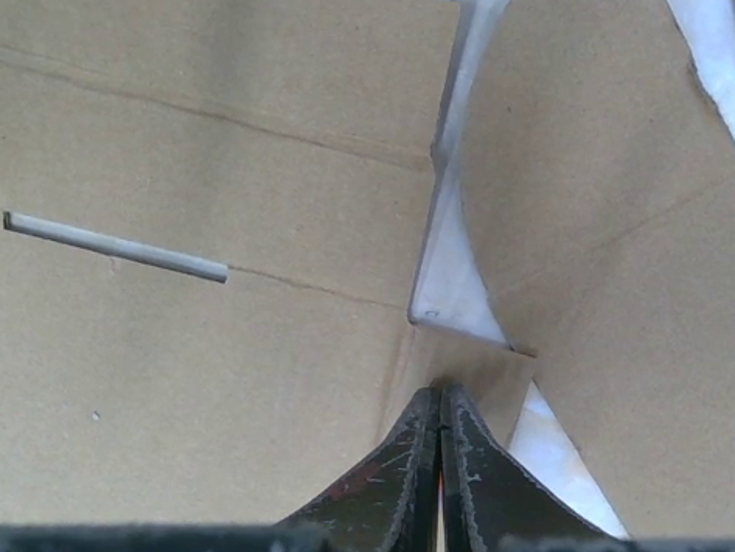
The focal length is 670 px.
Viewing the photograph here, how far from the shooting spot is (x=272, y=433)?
0.162 meters

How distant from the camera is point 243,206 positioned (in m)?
0.145

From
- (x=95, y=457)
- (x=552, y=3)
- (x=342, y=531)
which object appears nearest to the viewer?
(x=342, y=531)

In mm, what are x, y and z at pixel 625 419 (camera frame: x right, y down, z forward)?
(58, 32, 143)

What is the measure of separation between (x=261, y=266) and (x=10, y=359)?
69 mm

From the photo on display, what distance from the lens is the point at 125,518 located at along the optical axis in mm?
180

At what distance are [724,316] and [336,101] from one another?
0.090m

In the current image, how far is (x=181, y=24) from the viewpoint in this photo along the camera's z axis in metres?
0.136

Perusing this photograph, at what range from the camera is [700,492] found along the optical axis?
144mm

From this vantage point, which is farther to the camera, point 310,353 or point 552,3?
point 310,353

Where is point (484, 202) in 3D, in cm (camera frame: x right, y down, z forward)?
(2.4, -1.5, 13.4)

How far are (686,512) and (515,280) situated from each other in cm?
7.0

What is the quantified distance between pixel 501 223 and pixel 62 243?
9.6cm

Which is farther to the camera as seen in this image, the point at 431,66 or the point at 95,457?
the point at 95,457

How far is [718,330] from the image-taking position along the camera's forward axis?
131 mm

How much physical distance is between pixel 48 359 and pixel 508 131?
0.119 m

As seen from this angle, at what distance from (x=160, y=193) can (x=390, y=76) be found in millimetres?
55

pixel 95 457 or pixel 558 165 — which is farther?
pixel 95 457

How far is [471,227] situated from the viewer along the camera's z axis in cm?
13.6

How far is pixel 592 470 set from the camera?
0.148m

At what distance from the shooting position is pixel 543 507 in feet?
0.257

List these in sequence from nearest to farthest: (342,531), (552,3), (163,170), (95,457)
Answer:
(342,531), (552,3), (163,170), (95,457)

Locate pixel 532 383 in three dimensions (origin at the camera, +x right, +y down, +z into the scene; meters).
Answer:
(0.037, 0.024, 0.145)
